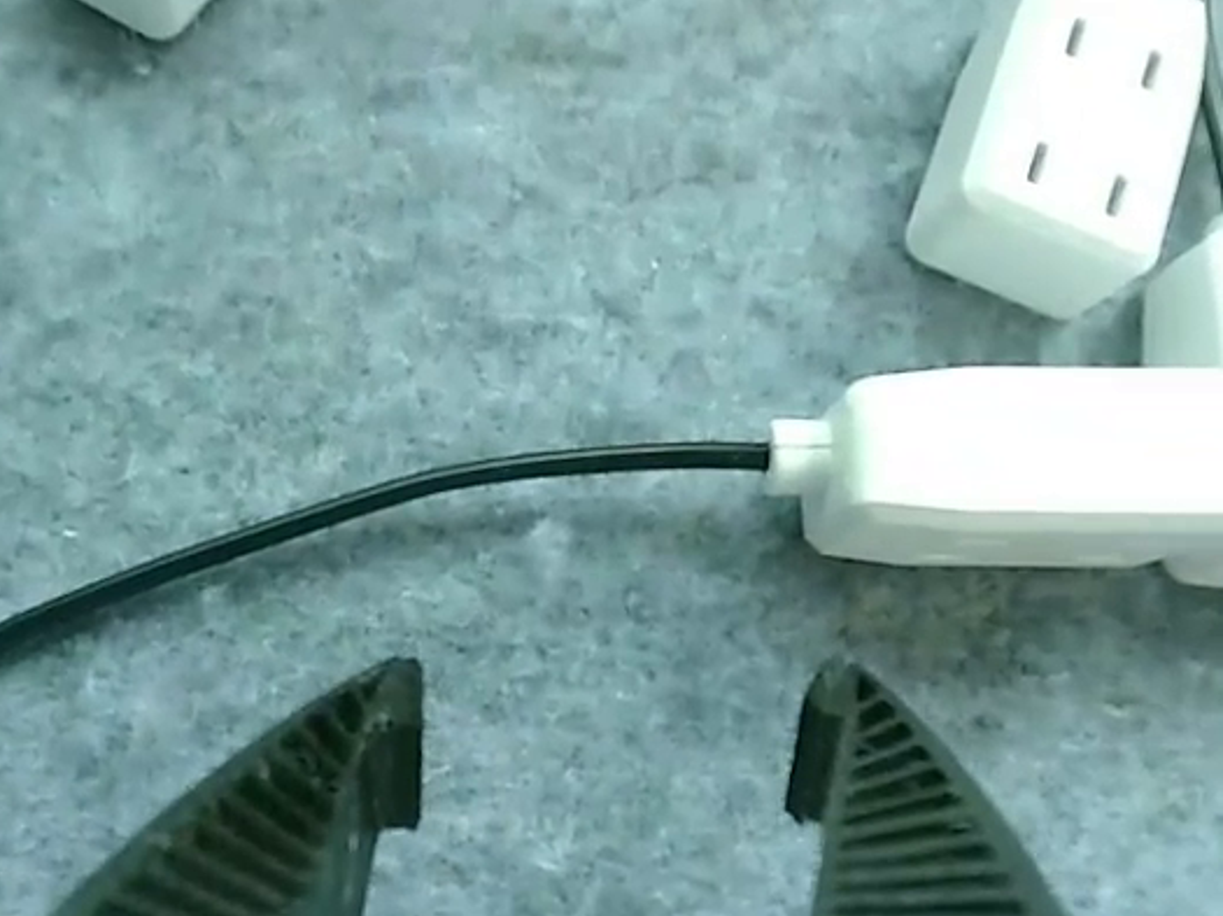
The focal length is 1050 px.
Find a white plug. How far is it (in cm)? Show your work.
Position in the image: (1012, 467)
Opposite edges: (995, 564), (997, 366)
Apparent size = √((997 − 995)² + (564 − 366)²) = 198 px
Physical size ≈ 2.6 cm
Distance = focal length × physical size ÷ apparent size = 1050 × 2.6 ÷ 198 = 13.8 cm
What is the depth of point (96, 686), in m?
0.142
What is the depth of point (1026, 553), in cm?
13.9
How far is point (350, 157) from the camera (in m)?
0.161
